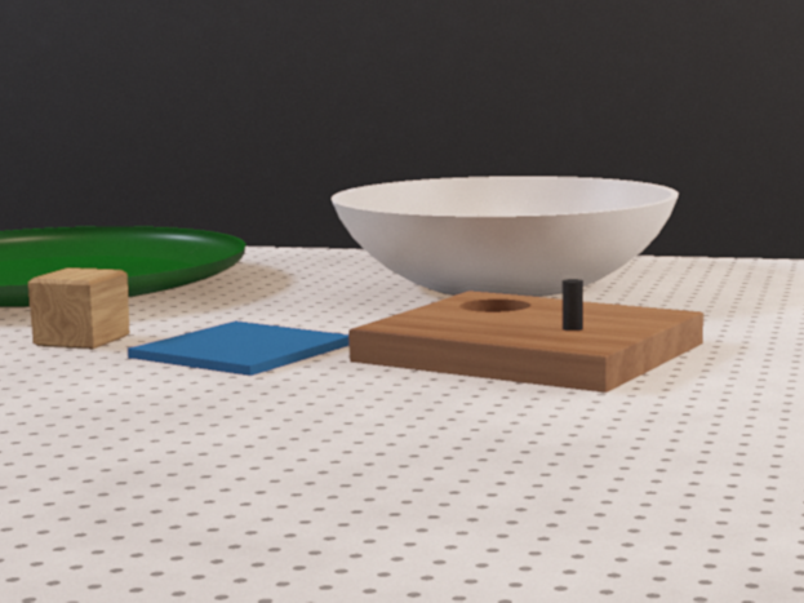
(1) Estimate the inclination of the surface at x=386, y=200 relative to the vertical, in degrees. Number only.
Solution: 25
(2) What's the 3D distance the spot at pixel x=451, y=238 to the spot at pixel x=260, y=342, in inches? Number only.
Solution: 4
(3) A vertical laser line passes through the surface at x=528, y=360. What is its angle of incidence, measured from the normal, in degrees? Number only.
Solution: 90
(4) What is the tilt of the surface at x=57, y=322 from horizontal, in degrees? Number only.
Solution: 90
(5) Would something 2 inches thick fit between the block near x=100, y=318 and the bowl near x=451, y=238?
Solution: Yes
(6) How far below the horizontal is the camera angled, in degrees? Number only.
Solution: 10
